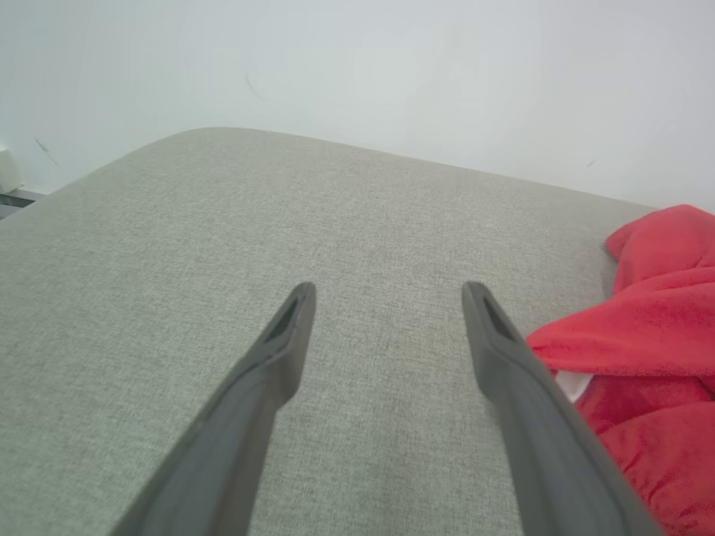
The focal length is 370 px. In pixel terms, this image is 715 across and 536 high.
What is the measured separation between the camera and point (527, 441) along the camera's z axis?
6.2 centimetres

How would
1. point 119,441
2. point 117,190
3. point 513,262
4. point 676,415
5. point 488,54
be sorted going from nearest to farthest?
point 676,415 < point 119,441 < point 513,262 < point 117,190 < point 488,54

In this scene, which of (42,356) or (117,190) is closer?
(42,356)

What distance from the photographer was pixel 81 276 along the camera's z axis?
0.235 m

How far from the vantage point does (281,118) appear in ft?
2.074

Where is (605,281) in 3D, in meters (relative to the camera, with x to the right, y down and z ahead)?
(0.193, 0.010, 0.262)

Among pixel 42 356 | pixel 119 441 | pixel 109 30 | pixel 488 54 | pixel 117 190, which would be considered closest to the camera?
pixel 119 441

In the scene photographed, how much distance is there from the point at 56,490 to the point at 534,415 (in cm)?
19.1

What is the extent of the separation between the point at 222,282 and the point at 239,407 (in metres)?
0.179

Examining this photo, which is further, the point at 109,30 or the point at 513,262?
the point at 109,30

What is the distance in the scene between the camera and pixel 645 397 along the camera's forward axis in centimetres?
15.6

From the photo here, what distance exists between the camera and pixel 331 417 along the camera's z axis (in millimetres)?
176

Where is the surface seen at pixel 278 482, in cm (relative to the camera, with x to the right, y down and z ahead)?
(-3.5, 9.5, 15.5)

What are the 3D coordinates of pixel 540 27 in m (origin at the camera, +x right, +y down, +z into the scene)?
(0.261, -0.346, 0.496)

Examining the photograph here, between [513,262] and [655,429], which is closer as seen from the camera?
[655,429]

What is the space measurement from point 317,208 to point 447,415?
19.8cm

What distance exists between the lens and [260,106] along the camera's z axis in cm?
62.7

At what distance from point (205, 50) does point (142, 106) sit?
166 mm

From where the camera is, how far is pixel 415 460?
0.535ft

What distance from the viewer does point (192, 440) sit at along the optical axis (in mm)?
62

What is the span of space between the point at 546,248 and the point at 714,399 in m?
0.159

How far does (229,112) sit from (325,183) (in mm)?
395

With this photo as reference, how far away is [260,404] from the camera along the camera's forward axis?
7.3cm
